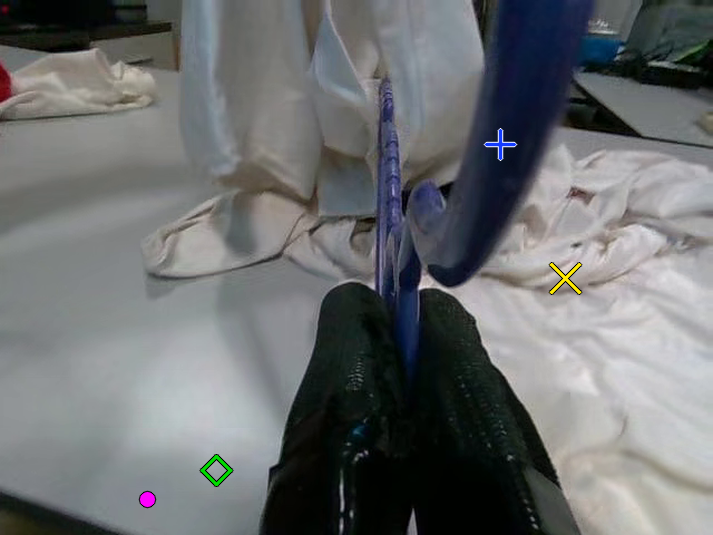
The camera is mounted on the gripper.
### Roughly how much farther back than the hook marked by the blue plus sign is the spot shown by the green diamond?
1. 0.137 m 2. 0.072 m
1

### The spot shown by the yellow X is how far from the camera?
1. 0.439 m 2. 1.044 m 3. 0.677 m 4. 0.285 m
4

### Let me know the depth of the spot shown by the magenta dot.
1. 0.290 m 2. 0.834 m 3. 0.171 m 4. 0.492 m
3

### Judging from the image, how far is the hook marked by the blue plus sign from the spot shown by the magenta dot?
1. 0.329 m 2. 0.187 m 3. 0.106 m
2

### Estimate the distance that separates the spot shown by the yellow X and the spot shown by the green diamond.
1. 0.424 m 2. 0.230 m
2

